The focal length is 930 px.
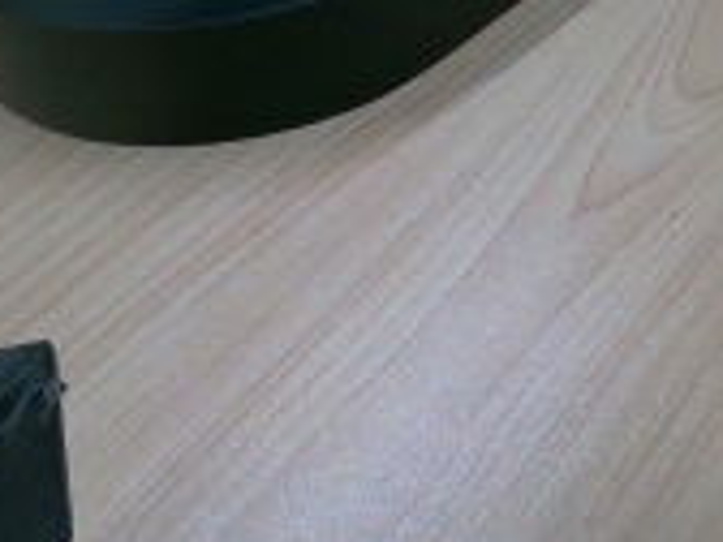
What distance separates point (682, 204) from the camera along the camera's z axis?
19.3 centimetres

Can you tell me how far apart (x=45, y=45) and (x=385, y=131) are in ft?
0.260

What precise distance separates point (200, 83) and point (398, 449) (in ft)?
0.327

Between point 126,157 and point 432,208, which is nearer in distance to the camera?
point 432,208

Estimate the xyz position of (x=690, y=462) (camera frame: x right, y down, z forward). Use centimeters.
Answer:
(5.3, 3.1, 15.0)

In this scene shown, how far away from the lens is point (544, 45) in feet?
0.779

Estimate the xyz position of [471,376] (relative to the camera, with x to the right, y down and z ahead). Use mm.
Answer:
(19, 19, 166)

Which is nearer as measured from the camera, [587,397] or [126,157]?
[587,397]

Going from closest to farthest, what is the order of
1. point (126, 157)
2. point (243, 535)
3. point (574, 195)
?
point (243, 535) → point (574, 195) → point (126, 157)

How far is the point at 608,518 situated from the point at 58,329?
0.360ft

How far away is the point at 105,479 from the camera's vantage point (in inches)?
6.17

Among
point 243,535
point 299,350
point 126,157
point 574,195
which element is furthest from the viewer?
point 126,157

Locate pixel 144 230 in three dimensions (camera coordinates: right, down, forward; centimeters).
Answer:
(-4.7, -0.9, 20.2)

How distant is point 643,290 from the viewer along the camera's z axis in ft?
0.581

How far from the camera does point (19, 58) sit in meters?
0.218

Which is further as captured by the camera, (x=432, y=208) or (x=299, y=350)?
(x=432, y=208)

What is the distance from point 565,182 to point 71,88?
114mm

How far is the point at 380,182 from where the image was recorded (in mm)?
206

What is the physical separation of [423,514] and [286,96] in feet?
0.356

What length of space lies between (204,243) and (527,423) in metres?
0.079

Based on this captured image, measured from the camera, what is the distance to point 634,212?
0.192 metres

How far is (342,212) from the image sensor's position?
0.656 feet

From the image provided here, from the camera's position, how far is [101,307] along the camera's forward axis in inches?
7.33
